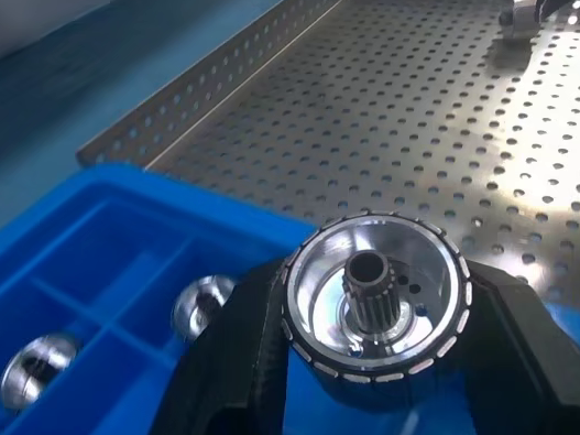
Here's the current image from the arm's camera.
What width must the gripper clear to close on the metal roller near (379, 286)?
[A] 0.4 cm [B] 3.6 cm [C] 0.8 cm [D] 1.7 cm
[B]
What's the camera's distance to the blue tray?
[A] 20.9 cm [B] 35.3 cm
[A]
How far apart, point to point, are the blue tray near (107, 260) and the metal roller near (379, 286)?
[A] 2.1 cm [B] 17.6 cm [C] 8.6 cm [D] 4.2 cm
[B]
